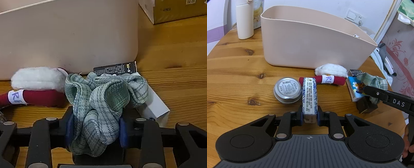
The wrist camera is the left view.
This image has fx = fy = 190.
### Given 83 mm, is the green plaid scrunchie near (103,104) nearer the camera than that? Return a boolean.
False

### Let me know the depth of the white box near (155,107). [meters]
0.167 m.

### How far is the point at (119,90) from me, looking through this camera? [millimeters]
131 mm.

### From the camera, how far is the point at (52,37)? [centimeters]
19.5 cm.

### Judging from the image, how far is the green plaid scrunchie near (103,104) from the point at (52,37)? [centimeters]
11.2 cm.

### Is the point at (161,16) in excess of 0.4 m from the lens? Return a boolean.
False

